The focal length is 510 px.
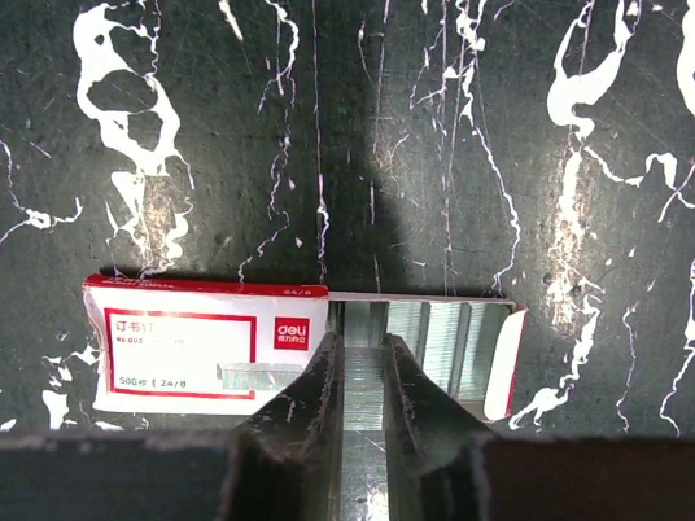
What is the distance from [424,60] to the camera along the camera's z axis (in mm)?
143

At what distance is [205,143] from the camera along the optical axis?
14.6cm

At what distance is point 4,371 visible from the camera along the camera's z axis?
159 millimetres

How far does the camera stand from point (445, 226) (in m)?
0.155

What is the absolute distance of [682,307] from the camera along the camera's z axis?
0.544 feet

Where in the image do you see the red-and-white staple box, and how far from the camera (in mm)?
[200,351], 152 mm

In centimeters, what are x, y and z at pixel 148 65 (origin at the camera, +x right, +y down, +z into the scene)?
(-5.3, -5.2, 14.0)

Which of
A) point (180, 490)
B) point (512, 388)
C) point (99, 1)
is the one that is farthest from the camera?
point (512, 388)

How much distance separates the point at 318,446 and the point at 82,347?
116mm

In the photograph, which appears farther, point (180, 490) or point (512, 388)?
point (512, 388)

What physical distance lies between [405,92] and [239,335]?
85 millimetres

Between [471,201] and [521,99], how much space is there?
0.033 metres

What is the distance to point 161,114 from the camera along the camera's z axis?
0.471 ft

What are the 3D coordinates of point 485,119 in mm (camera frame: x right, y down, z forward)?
(40, -41, 148)

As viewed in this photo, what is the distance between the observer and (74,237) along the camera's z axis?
0.493 feet

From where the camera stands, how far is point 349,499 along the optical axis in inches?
6.97

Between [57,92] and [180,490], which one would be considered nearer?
[180,490]

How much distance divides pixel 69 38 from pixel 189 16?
0.104ft
